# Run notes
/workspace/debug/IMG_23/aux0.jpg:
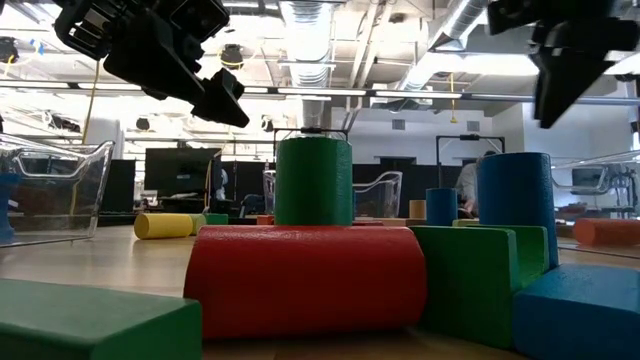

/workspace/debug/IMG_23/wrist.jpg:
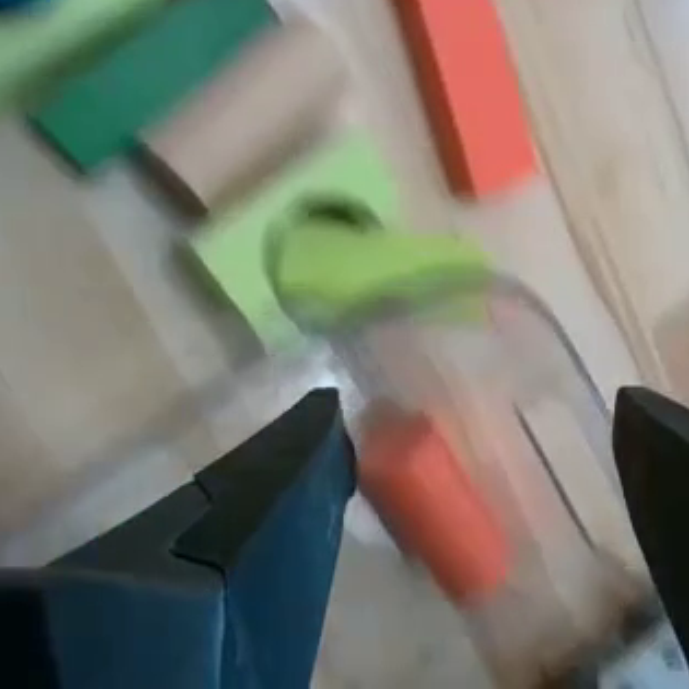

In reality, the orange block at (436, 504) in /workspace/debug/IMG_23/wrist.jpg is 32 mm wide.
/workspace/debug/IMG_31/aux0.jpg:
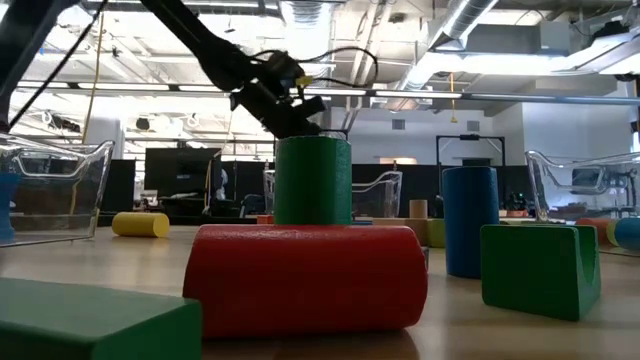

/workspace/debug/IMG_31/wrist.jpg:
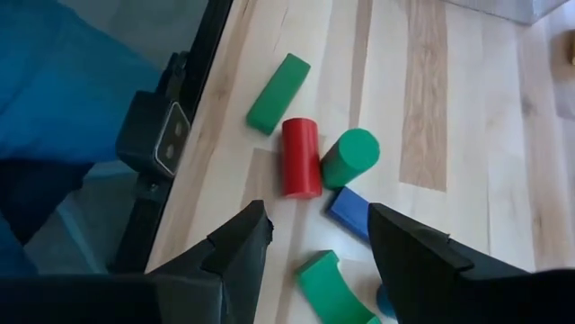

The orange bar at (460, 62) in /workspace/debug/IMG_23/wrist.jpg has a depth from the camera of 242 mm.
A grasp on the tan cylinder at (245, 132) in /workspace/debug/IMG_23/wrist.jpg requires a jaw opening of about 29 mm.
